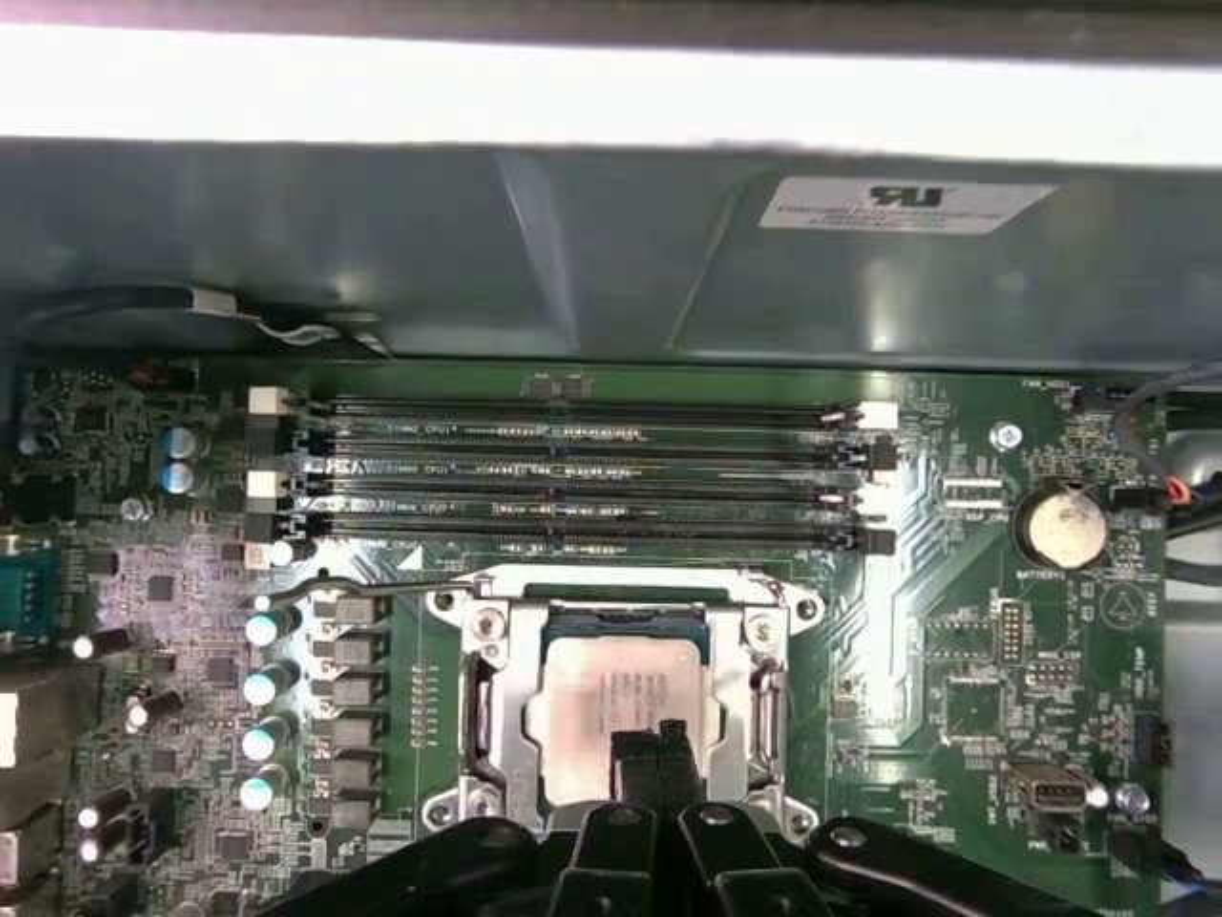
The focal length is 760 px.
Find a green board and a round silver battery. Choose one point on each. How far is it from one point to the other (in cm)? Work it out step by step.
Green board: at (915, 631), depth ≈ 19.8 cm
Round silver battery: at (1062, 520), depth ≈ 19.3 cm
Difference in the image plane ≈ 4.6 cm
Depth difference = 19.8 − 19.3 = 0.5 cm
Straight-line distance = √(difference in the image plane² + depth difference²) = √(4.6² + 0.5²) = 4.6 cm
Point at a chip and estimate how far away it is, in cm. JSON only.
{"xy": [611, 688], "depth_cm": 18.9}
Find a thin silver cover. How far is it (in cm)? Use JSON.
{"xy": [501, 725], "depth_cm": 19.0}
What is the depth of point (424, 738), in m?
0.197
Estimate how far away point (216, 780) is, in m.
0.196
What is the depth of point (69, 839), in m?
0.195
